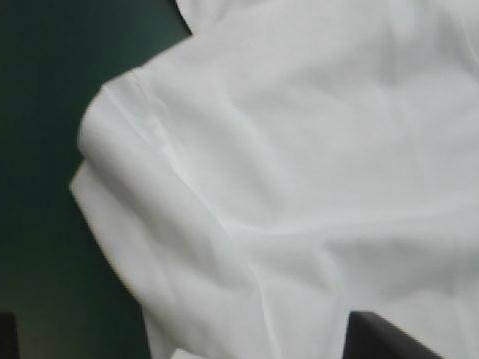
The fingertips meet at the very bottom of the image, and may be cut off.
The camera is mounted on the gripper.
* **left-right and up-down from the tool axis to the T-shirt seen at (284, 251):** right: 0.053 m, down: 0.035 m
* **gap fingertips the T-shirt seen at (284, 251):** 0.144 m
